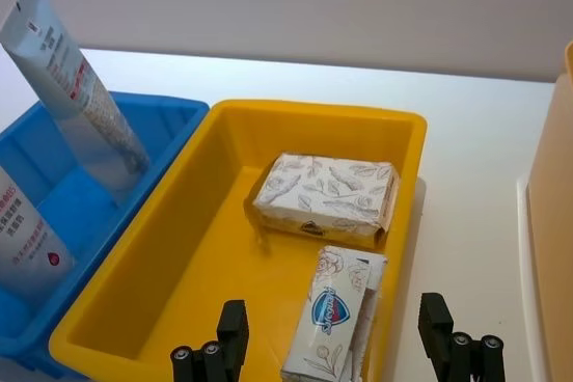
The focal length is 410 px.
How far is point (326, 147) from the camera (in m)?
0.343
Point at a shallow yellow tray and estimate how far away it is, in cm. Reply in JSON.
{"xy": [316, 110], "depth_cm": 32.3}
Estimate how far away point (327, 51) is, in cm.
49.3
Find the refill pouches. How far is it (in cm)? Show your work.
Pixel: (76, 94)
Edges: (49, 113), (100, 80)
Apparent span = √((100 − 49)² + (113 − 80)²) = 61 px
Real span ≈ 4.3 cm
Depth = focal length × real span / apparent span = 410 × 4.3 / 61 = 28.9 cm
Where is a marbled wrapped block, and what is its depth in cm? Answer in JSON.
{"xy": [326, 196], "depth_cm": 30.8}
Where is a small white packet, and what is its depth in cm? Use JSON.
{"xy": [334, 317], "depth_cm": 16.6}
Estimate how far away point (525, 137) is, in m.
0.388
